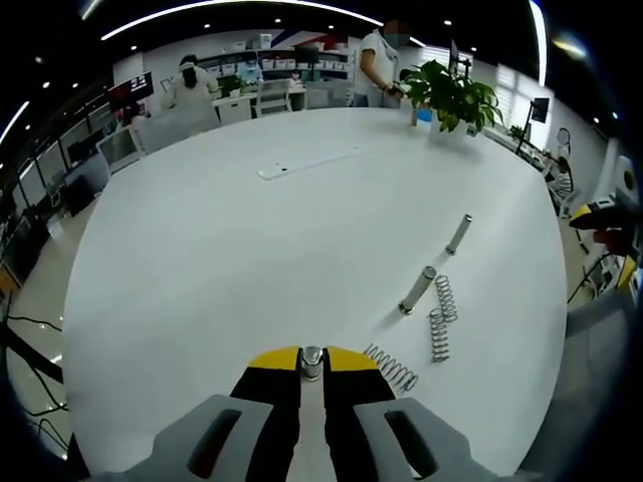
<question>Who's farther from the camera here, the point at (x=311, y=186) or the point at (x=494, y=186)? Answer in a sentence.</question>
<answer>Of the two, the point at (x=311, y=186) and the point at (x=494, y=186), the farther is the point at (x=494, y=186).</answer>
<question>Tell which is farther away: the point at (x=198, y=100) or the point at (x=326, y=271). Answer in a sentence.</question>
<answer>Depth comparison of the point at (x=198, y=100) and the point at (x=326, y=271): the farther is the point at (x=198, y=100).</answer>
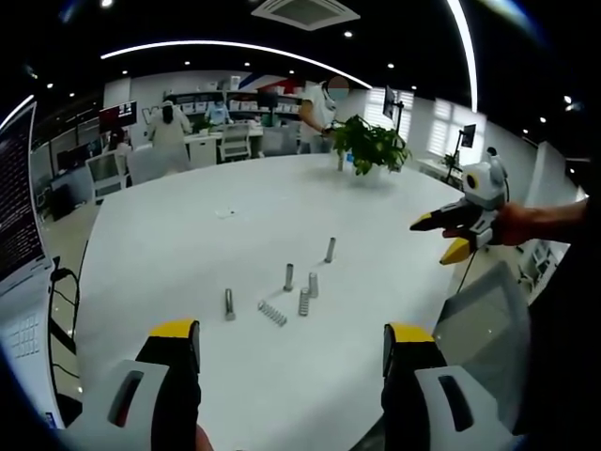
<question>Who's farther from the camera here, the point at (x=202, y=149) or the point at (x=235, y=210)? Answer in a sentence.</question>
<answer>Of the two, the point at (x=202, y=149) and the point at (x=235, y=210), the farther is the point at (x=202, y=149).</answer>
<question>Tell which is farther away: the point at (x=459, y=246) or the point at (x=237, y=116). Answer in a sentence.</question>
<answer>Depth comparison of the point at (x=459, y=246) and the point at (x=237, y=116): the farther is the point at (x=237, y=116).</answer>
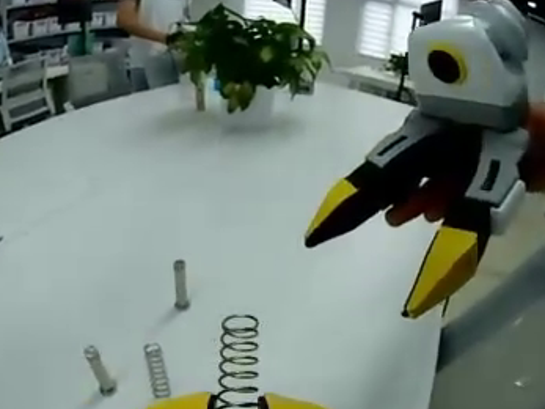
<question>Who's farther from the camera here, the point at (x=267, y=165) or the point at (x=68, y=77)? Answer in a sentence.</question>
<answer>Of the two, the point at (x=267, y=165) and the point at (x=68, y=77), the farther is the point at (x=68, y=77).</answer>
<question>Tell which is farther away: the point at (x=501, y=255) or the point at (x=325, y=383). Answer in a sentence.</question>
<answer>Depth comparison of the point at (x=501, y=255) and the point at (x=325, y=383): the farther is the point at (x=501, y=255).</answer>
